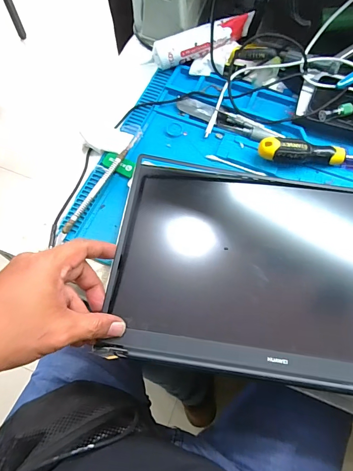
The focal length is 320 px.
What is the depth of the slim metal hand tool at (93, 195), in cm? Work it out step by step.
Edges: (140, 131), (55, 244)
True size across the line of sight ≈ 17.6 cm
Apparent size = √((140 - 55)² + (244 - 131)²) = 141 px
Distance = focal length × true size / apparent size = 320 × 17.6 / 141 = 39.9 cm
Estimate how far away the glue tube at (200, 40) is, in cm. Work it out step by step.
Edges: (151, 59), (251, 23)
True size across the line of sight ≈ 15.0 cm
Apparent size = √((251 - 151)² + (59 - 23)²) = 106 px
Distance = focal length × true size / apparent size = 320 × 15.0 / 106 = 45.3 cm
